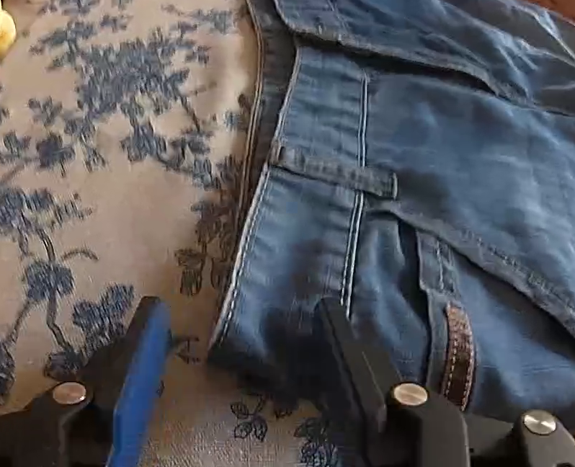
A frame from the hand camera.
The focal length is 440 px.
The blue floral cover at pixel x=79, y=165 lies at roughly 163 millimeters from the camera.
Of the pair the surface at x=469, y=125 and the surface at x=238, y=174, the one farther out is the surface at x=469, y=125.
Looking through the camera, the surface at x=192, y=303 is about 138 millimeters away.
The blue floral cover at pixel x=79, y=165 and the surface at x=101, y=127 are 25 millimeters apart.
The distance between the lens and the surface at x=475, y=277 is 162 millimeters.
